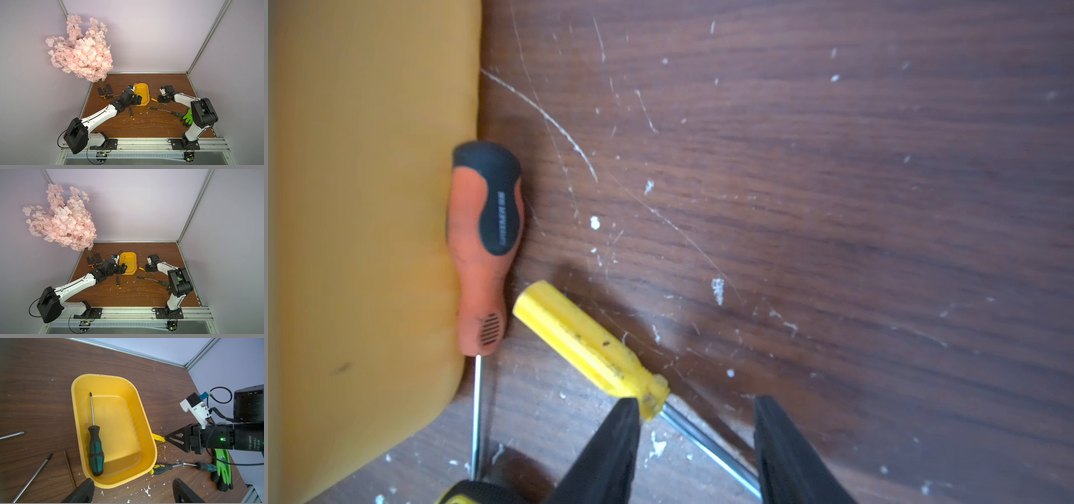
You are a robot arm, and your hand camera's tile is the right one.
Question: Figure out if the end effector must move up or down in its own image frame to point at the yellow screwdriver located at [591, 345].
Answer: up

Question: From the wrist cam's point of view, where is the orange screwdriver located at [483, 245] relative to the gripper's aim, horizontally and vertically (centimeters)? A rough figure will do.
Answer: left 8 centimeters / up 4 centimeters

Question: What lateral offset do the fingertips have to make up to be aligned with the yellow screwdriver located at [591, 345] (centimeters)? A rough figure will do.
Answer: left 4 centimeters

